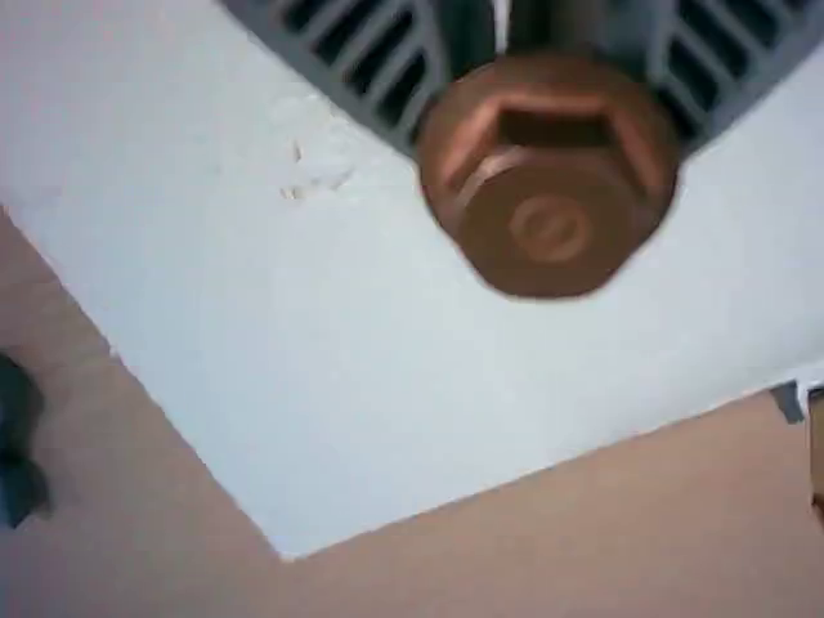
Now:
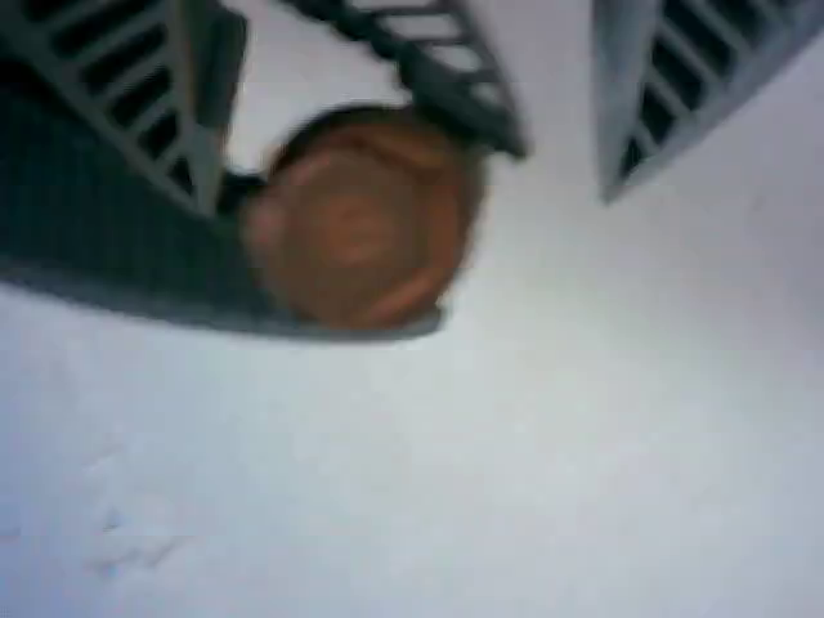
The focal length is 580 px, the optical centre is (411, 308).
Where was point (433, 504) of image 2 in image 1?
out of view
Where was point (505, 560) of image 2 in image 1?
out of view
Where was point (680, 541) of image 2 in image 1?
out of view
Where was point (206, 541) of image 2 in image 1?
out of view
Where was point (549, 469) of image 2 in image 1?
out of view
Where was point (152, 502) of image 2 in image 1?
out of view
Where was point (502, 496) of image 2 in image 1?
out of view
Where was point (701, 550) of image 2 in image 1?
out of view
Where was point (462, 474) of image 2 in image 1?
out of view
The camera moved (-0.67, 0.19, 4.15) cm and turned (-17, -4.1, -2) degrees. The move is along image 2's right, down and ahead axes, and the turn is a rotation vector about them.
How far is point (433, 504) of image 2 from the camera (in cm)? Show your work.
Same point in image 1: out of view, so can't triangulate
Depth by eye ≈ 26.7 cm
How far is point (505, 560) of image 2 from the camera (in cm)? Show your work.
Same point in image 1: out of view, so can't triangulate
Depth by eye ≈ 26.4 cm
